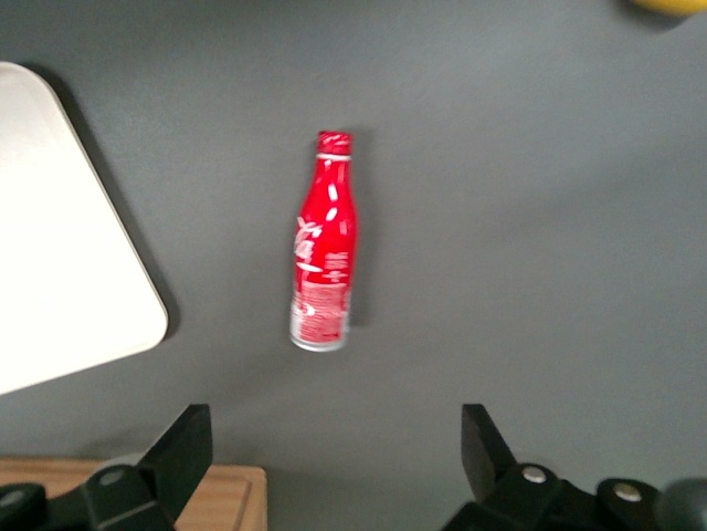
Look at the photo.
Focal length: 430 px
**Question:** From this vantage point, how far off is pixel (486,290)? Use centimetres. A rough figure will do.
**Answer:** 40 centimeters.

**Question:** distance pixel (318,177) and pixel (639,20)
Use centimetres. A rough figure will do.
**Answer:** 28 centimeters.

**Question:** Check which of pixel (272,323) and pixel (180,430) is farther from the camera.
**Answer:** Pixel (272,323).

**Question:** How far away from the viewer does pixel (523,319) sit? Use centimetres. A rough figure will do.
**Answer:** 41 centimeters.

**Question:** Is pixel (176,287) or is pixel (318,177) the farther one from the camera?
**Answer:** Pixel (176,287).

